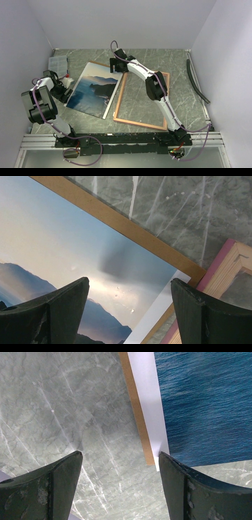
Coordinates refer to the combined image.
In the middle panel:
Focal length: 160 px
<question>Please say distance from gripper finger tip until the brown backing board at pixel <124, 224>. In centimeters, please.</question>
<answer>About 5.5 cm straight-line.</answer>
